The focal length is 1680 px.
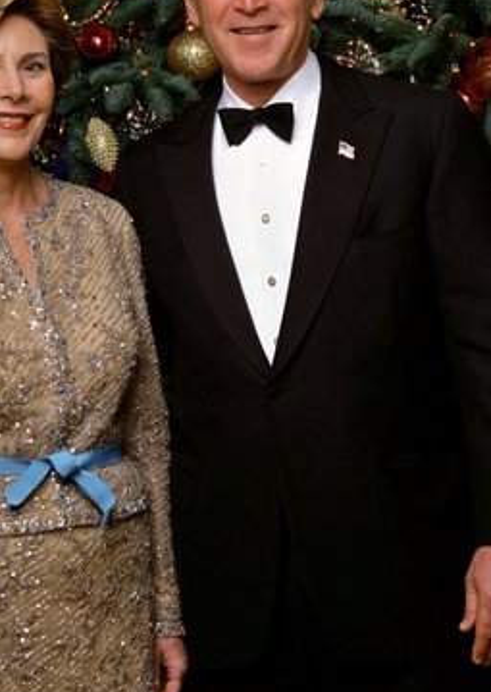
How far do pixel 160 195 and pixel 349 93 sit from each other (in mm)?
334

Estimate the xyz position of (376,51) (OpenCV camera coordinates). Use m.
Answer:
(0.29, -0.65, 3.72)

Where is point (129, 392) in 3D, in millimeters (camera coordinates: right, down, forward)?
(-178, 71, 2584)

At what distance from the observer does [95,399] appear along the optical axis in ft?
8.02

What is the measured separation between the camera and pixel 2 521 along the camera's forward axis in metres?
2.38

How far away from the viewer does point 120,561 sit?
8.15ft

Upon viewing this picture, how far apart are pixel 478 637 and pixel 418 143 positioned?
29.1 inches

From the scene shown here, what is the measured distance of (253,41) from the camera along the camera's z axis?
253cm

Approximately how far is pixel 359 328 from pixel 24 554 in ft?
1.93

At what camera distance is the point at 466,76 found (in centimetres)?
368

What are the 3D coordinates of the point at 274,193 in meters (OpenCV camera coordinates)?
(0.04, -0.23, 2.59)

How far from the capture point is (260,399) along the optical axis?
2497mm

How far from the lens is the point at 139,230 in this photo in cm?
266

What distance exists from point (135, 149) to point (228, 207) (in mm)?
228

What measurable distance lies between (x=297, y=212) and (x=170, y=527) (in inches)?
20.7

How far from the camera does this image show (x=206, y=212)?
102 inches

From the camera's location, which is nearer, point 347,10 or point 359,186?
point 359,186

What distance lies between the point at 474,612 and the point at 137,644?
503mm

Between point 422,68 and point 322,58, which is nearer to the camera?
point 322,58

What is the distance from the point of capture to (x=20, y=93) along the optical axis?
2.40 meters
